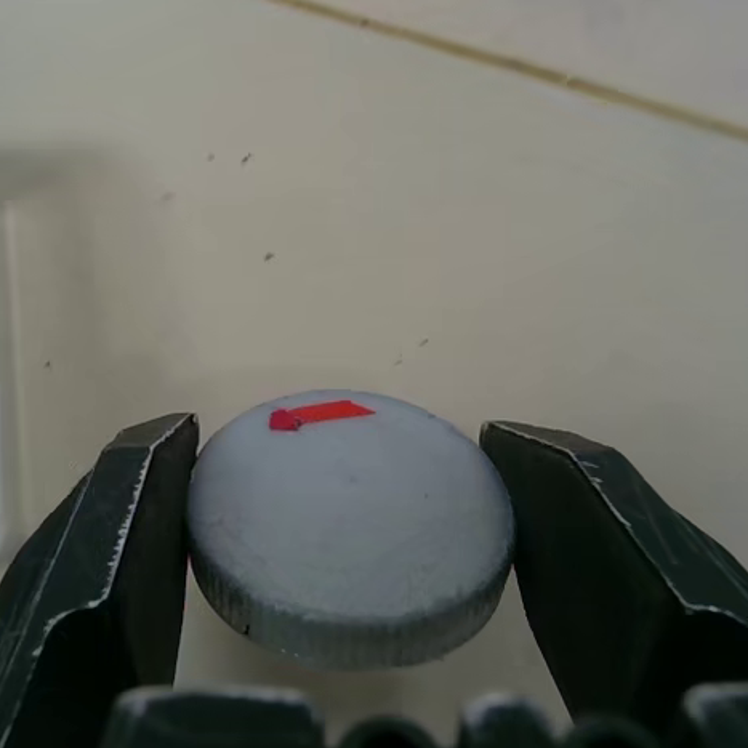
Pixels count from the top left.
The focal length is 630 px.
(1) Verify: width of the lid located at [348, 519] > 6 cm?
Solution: no
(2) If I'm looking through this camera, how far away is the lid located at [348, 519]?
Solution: 3.2 in
